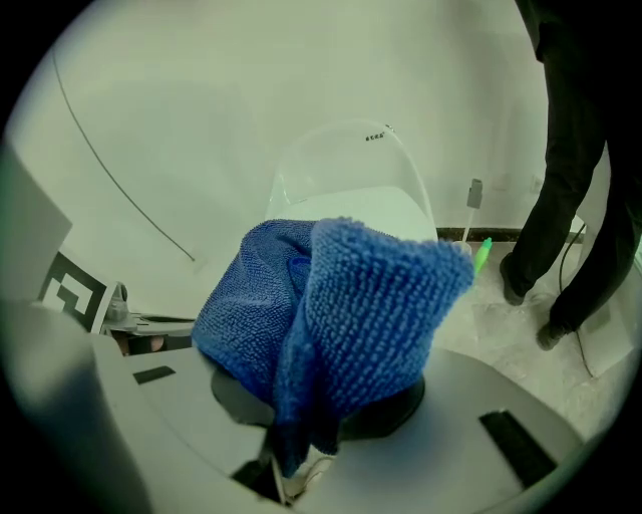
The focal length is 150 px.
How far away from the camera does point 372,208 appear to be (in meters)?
0.281

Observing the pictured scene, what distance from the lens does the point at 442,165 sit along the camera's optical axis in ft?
1.608

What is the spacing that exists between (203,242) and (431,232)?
0.764 metres

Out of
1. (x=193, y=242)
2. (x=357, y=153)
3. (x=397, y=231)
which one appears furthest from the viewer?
(x=193, y=242)

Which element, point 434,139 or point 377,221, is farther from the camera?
point 434,139

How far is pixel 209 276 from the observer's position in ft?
1.878

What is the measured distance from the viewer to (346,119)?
0.318 m

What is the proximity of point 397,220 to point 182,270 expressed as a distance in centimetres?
72.6

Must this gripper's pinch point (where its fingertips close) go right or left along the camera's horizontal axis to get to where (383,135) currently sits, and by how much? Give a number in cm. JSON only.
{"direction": "right", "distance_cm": 15.7}

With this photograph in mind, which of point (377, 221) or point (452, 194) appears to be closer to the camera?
point (377, 221)

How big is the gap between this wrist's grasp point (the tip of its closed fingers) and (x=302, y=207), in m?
0.310

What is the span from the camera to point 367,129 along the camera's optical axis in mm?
309

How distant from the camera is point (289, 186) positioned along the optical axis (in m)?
0.427

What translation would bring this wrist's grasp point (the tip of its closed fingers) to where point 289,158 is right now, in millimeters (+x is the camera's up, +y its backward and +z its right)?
(336, -293, -89)

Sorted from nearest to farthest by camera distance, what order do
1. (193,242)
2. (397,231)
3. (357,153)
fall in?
(397,231), (357,153), (193,242)

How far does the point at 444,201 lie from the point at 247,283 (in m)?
0.847

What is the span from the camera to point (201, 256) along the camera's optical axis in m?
0.543

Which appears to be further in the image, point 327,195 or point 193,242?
point 193,242

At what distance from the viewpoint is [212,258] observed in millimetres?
590

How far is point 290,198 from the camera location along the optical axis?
17.09 inches

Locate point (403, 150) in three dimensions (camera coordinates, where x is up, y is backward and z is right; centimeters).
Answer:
(24.3, -28.8, 19.1)

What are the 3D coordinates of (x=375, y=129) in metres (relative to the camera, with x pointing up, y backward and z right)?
(0.310, -0.301, 0.133)

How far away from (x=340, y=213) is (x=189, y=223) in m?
0.609

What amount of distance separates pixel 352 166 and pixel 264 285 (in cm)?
39.5

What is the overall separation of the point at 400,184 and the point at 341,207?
15.7 cm

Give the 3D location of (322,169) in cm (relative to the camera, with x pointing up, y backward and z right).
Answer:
(23.7, -39.2, 0.2)
